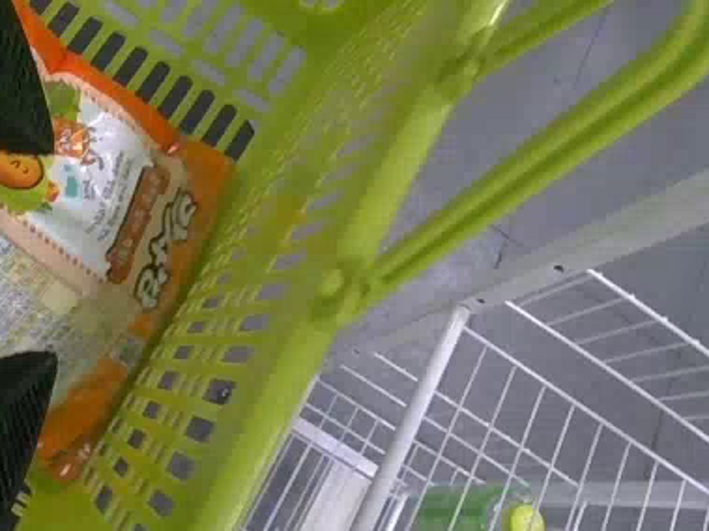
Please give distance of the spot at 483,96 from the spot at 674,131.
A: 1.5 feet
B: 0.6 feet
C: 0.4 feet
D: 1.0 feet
A
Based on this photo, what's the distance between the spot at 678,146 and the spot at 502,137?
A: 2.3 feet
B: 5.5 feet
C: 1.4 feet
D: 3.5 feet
C
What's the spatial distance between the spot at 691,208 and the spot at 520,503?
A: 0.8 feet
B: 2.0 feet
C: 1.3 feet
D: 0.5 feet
C
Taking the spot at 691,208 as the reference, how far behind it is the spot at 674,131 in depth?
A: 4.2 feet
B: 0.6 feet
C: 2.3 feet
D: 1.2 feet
A
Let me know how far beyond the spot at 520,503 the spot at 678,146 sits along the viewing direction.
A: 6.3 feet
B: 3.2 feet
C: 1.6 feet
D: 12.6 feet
B
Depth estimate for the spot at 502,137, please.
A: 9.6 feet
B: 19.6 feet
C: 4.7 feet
C
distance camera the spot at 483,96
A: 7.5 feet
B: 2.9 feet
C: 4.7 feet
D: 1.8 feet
C
